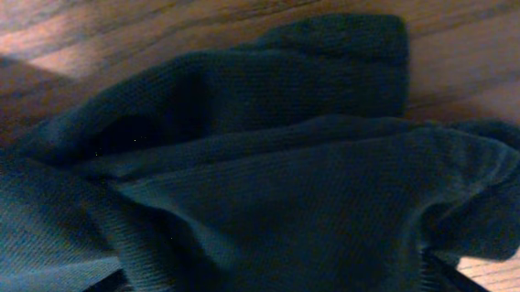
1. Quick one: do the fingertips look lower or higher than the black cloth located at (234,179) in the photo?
lower
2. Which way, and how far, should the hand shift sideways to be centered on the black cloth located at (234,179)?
left: 0.4 in
